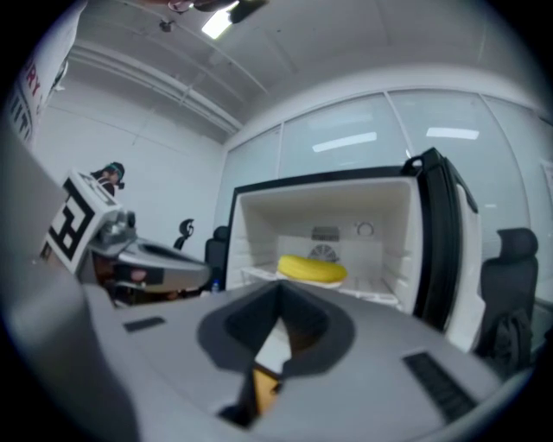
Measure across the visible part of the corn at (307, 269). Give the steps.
True size ~ 14.3 cm
Opposite edges: (278, 264), (345, 277)
Size in the image = sqrt((345 - 278)**2 + (277 - 264)**2) = 68 px
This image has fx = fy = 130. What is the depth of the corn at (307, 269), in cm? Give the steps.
Depth = focal length * true size / size in the image = 130 * 14.3 / 68 = 27.3 cm
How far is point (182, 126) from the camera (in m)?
1.439
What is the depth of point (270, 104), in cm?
153.2
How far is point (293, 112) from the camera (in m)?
1.236
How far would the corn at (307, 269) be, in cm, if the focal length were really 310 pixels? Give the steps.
Depth = focal length * true size / size in the image = 310 * 14.3 / 68 = 65.2 cm
